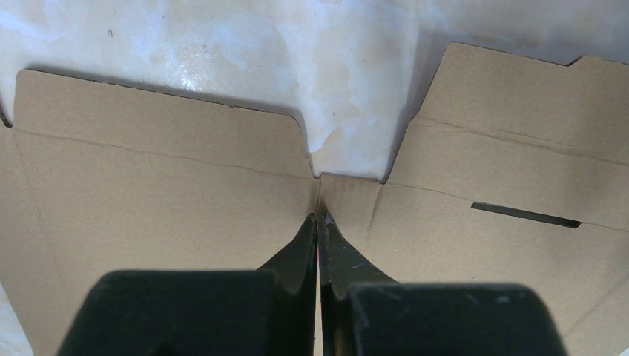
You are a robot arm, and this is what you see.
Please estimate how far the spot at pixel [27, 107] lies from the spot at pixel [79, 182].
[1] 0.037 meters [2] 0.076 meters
1
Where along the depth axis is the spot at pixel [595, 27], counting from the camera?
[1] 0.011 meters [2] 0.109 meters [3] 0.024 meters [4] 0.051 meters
2
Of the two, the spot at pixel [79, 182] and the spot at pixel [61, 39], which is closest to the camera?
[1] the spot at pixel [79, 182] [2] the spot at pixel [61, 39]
2
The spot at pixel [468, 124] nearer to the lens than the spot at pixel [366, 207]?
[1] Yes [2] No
1
